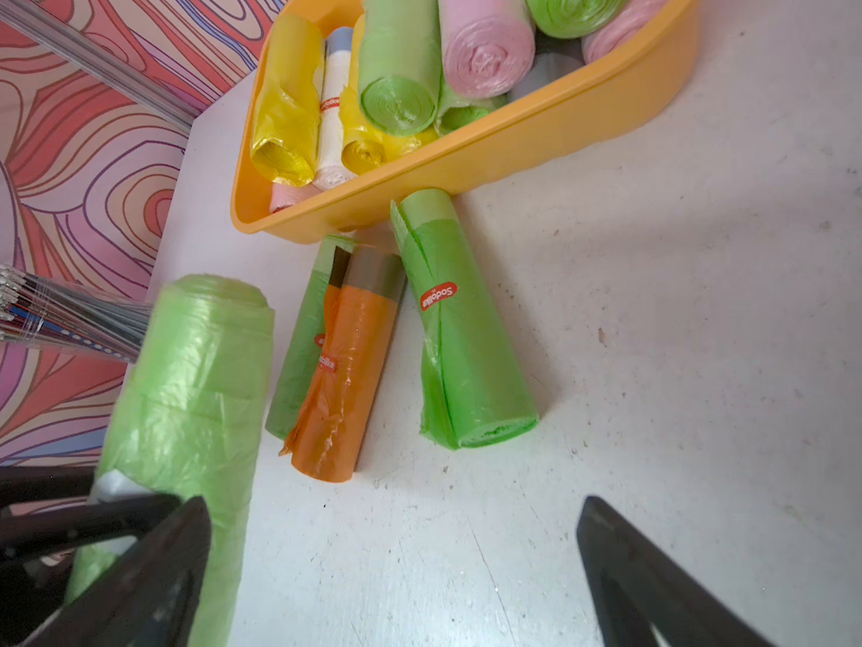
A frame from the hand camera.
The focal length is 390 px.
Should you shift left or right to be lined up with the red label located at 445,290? right
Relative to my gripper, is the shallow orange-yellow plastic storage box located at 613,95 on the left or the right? right
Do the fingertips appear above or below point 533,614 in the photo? above
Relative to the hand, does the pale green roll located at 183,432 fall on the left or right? left
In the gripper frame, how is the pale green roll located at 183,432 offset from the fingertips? 0.081 meters to the left / 0.024 meters down / 0.050 meters forward
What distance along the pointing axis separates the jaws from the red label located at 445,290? 0.139 meters
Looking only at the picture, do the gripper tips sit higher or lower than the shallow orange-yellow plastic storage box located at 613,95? lower
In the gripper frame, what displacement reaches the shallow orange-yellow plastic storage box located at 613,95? 0.099 meters to the right / 0.083 meters up / 0.136 meters forward
